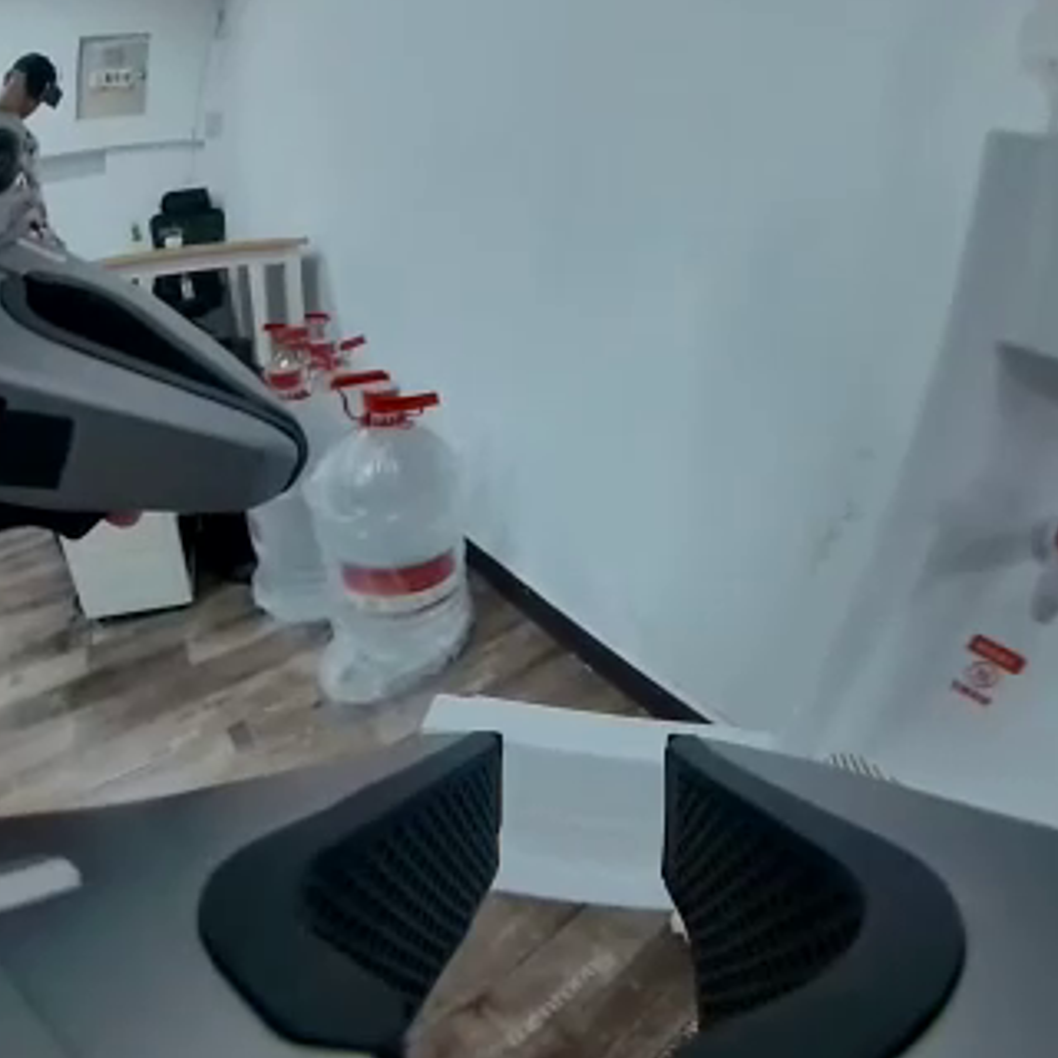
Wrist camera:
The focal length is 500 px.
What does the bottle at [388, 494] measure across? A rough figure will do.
~22 cm
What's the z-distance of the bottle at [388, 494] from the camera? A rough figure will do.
~72 cm
